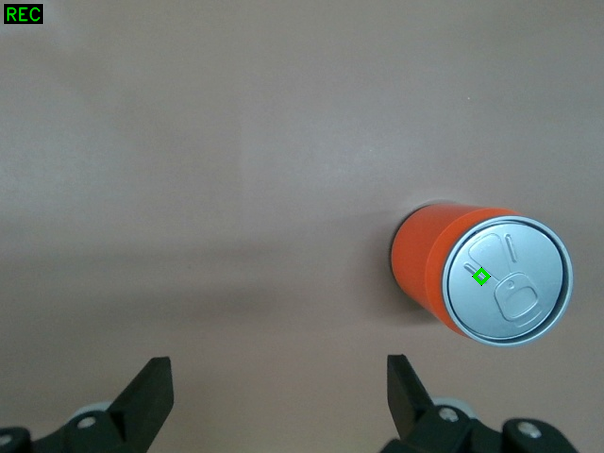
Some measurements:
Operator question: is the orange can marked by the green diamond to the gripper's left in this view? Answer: no
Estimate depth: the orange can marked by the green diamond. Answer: ~452 millimeters
